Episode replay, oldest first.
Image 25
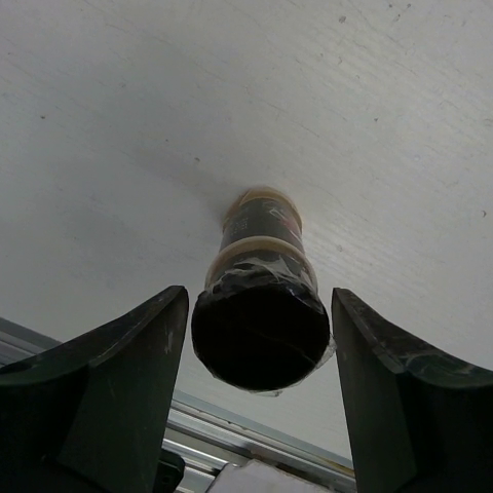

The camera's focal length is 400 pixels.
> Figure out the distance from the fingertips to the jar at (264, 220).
1.4 inches
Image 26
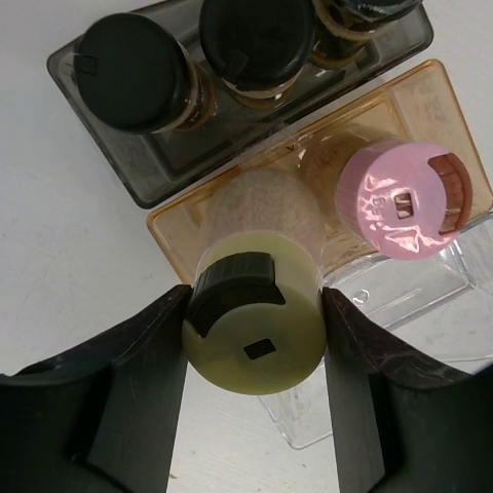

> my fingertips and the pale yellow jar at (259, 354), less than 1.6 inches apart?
Yes
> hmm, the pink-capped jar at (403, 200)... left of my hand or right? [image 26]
Right
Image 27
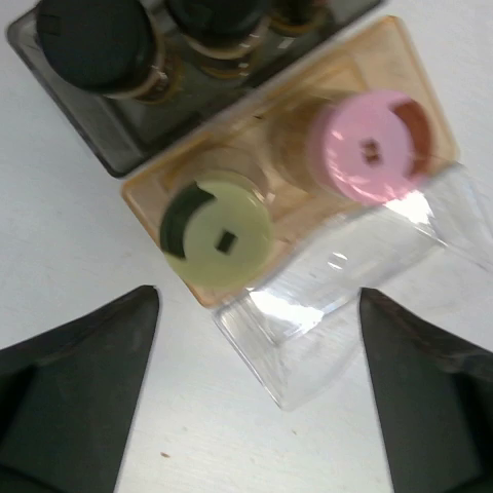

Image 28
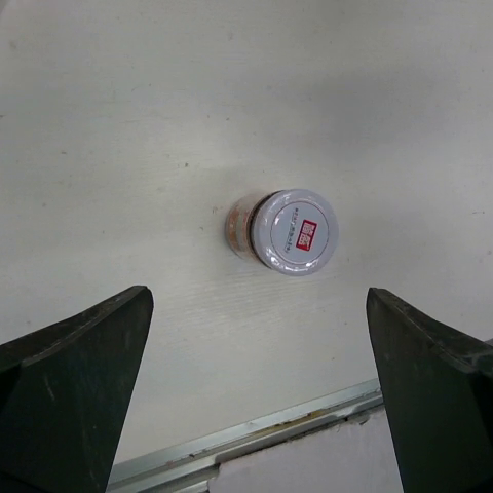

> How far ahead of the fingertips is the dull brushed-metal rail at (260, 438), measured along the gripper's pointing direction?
1.0 inches
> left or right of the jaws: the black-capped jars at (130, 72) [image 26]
Left
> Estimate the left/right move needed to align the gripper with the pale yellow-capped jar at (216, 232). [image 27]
0.7 inches to the left
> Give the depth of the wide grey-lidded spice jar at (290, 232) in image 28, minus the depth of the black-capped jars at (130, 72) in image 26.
5.4 inches
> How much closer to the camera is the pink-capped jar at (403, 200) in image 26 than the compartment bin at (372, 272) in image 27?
5.6 inches
